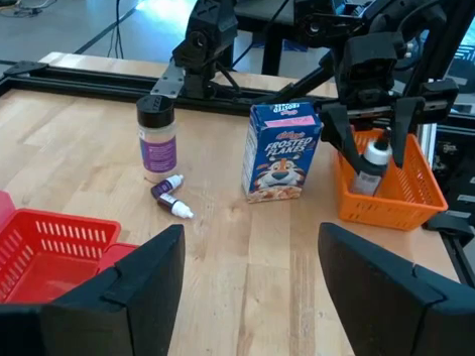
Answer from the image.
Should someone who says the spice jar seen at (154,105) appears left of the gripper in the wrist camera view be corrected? No
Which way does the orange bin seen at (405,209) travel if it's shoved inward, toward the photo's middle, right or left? Left
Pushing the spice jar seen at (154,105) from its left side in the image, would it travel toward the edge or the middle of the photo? The middle
